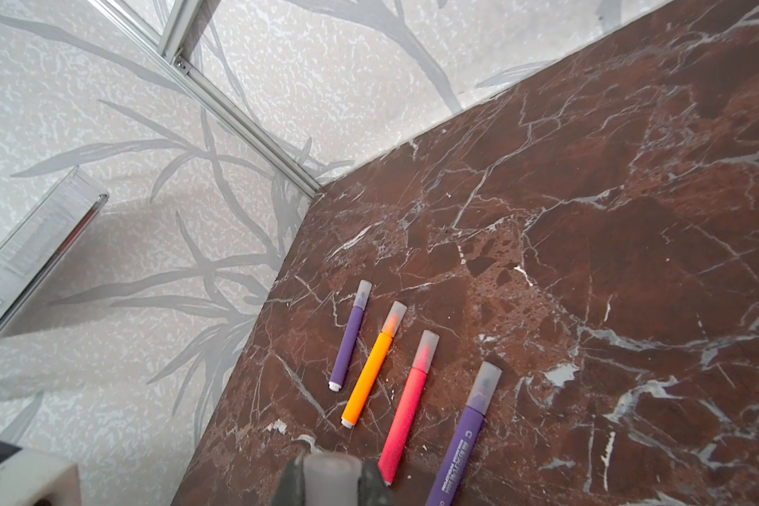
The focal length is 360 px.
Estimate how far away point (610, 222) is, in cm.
28.7
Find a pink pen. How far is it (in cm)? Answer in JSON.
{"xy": [427, 345], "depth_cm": 34.7}
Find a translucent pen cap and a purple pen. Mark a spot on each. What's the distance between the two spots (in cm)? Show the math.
Translucent pen cap: pixel (487, 377), depth ≈ 28.6 cm
Purple pen: pixel (459, 451), depth ≈ 27.1 cm
Gap in the image plane ≈ 5.5 cm
Depth gap = 28.6 - 27.1 = 1.5 cm
Distance = √(gap in the image plane² + depth gap²) = √(5.5² + 1.5²) = 5.7 cm
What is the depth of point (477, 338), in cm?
32.2
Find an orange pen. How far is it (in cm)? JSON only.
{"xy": [384, 341], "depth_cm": 39.5}
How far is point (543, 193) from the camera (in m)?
0.35
